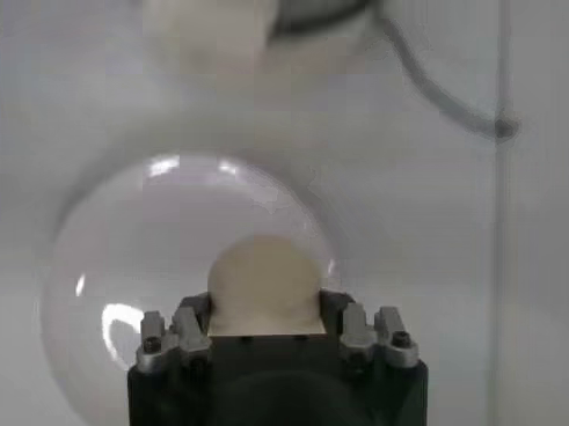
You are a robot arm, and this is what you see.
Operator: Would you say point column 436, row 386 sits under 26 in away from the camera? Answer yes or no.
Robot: Yes
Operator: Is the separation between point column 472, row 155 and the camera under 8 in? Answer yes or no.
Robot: No
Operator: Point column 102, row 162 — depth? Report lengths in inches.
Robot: Somewhere near 16.3 in.
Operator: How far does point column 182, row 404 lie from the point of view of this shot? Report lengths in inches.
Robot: It's about 4.9 in away.
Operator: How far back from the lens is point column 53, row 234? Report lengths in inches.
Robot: The camera is 15.9 in from point column 53, row 234.
